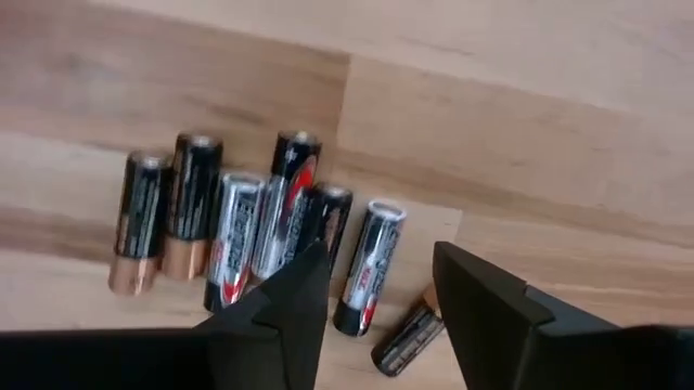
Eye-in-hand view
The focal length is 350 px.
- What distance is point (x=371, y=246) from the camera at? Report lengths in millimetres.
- 123 mm.
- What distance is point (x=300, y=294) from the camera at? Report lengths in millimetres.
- 72 mm.
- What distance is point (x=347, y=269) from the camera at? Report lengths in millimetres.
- 131 mm.
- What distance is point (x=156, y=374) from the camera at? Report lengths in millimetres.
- 37 mm.
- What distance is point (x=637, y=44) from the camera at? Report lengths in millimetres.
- 112 mm.
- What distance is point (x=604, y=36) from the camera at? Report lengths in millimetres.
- 111 mm.
